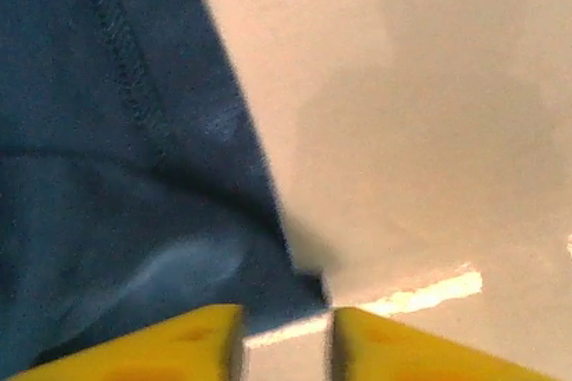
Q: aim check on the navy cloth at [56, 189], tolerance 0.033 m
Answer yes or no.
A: no
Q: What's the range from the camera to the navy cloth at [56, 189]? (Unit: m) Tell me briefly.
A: Depth: 0.136 m.
